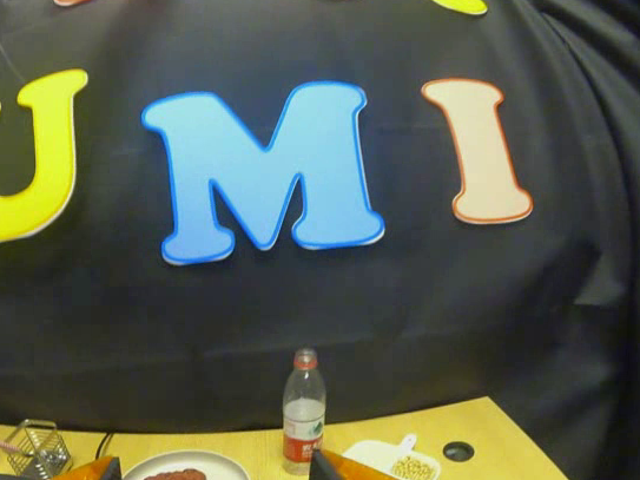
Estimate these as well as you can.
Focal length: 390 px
### I need to know: is the plastic bottle at pixel (303, 426) over 1.1 m from the camera?
A. Yes
B. No
B

### For this image, is the camera closer to point (476, 372) or not, when compared with point (149, 149)?
A. Yes
B. No
B

### Camera distance of point (297, 242)?
A. 0.58 m
B. 0.31 m
C. 0.16 m
A

### I need to know: is point (84, 334) nearer the camera than point (424, 143) is?
A. No
B. Yes
B

### Depth of point (242, 248) from the viewer?
A. 0.57 m
B. 1.20 m
A

### Say the depth of point (303, 86).
A. 0.57 m
B. 0.87 m
A

### The plastic bottle at pixel (303, 426) from point (303, 86), distance?
A. 0.29 m
B. 0.15 m
C. 0.59 m
C

